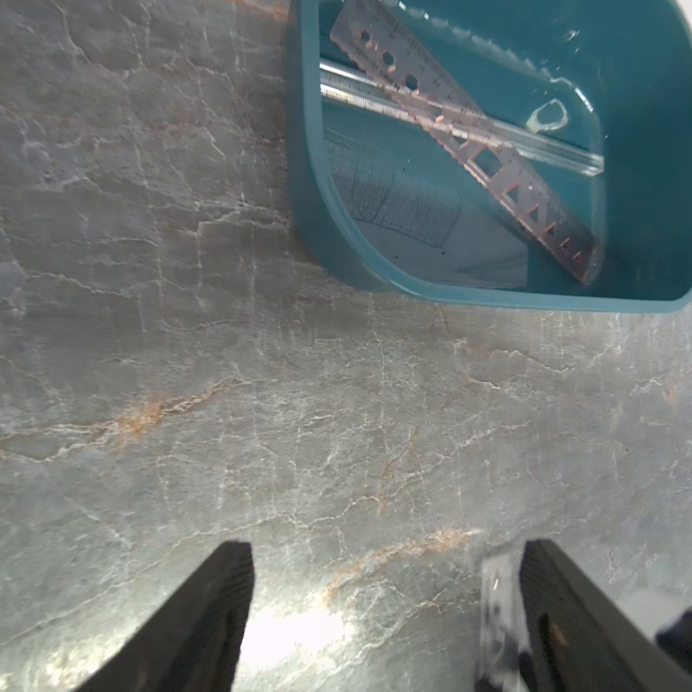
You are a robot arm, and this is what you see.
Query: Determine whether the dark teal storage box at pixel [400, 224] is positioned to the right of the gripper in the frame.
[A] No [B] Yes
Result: [B] Yes
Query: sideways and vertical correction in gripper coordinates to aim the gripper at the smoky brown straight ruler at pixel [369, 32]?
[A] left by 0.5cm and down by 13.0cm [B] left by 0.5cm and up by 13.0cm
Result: [B] left by 0.5cm and up by 13.0cm
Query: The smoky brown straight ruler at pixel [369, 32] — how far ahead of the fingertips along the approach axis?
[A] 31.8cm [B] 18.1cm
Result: [B] 18.1cm
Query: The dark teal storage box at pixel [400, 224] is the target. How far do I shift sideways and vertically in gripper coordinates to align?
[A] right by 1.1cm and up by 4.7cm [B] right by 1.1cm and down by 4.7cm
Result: [A] right by 1.1cm and up by 4.7cm
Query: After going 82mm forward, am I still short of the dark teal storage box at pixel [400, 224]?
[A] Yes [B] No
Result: [A] Yes
